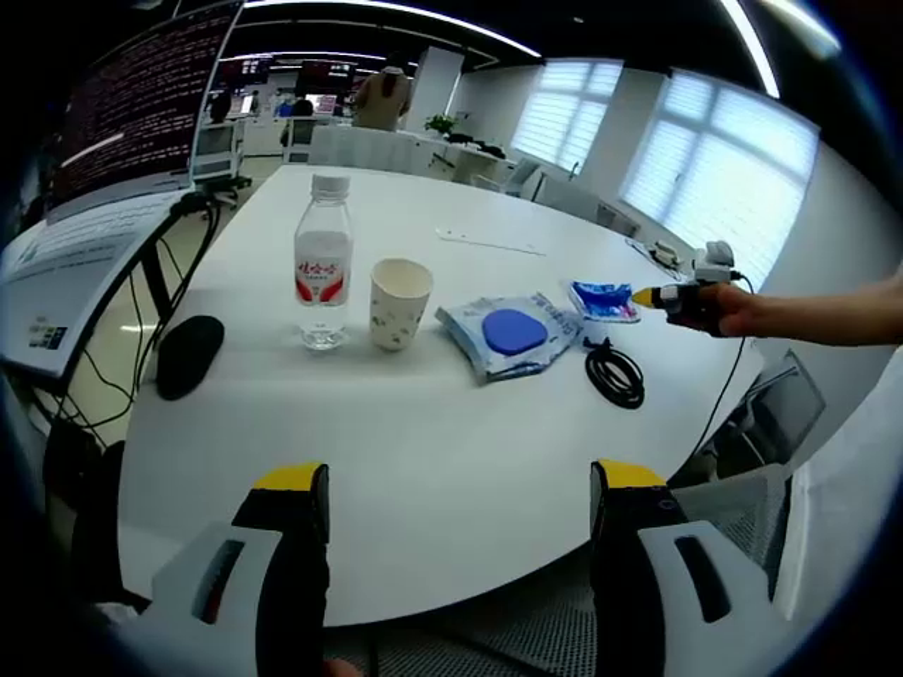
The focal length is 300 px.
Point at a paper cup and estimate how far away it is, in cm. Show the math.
Position in the image: (402, 282)
Endpoints: (399, 349), (402, 259)
Span in the image = √((402 - 399)² + (349 - 259)²) = 90 px
Actual span ≈ 9.6 cm
Distance from the camera = focal length × actual span / span in the image = 300 × 9.6 / 90 = 32.0 cm
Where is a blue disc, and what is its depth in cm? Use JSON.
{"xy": [512, 332], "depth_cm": 38.8}
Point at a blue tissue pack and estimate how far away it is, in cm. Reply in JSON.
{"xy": [534, 349], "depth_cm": 38.7}
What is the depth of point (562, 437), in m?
0.29
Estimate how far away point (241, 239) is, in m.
0.39
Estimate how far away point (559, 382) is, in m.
0.36
